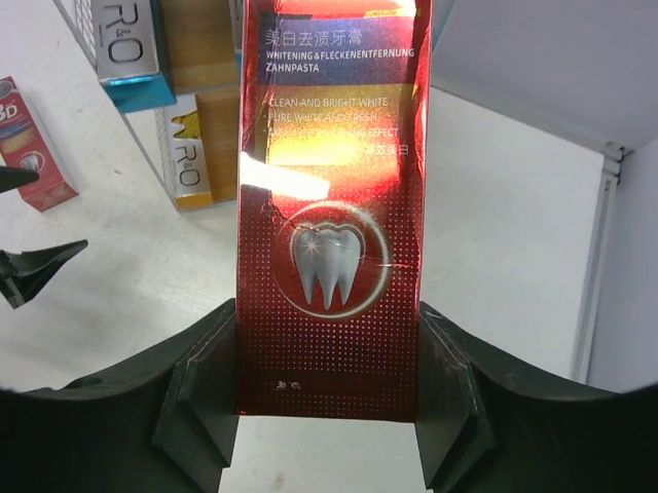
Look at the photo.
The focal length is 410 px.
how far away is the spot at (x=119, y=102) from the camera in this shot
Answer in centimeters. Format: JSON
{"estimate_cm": 32.9}
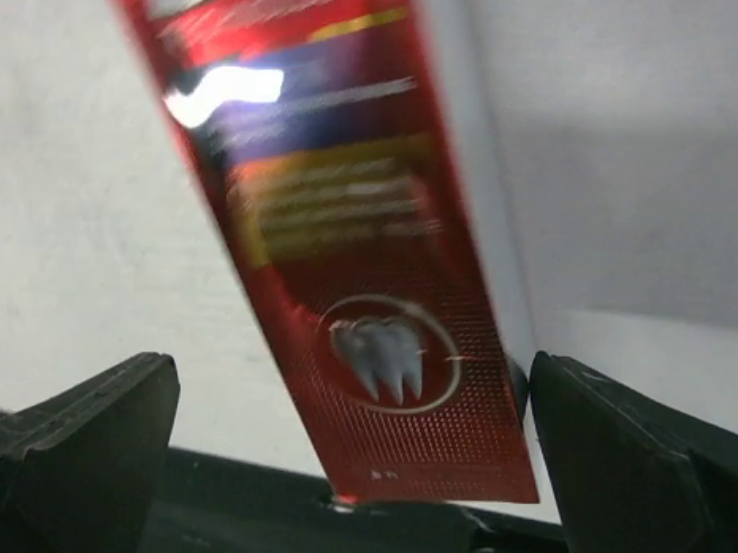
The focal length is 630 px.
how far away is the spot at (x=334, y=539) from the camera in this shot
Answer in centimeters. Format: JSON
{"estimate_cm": 26.0}
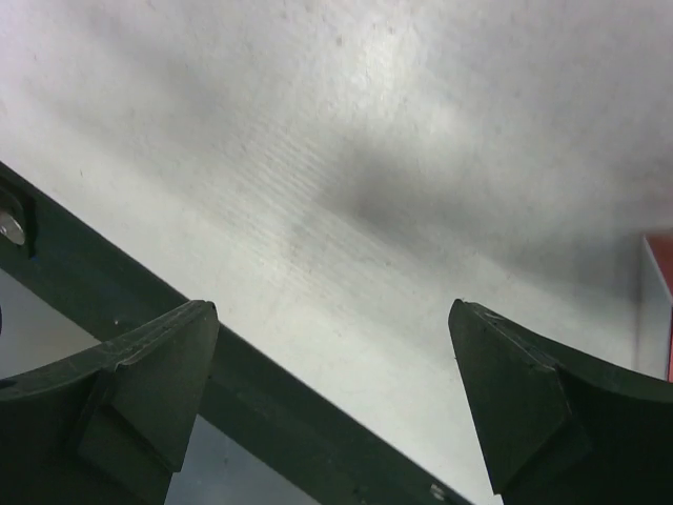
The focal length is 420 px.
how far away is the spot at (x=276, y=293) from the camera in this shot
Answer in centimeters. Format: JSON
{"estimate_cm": 23.8}
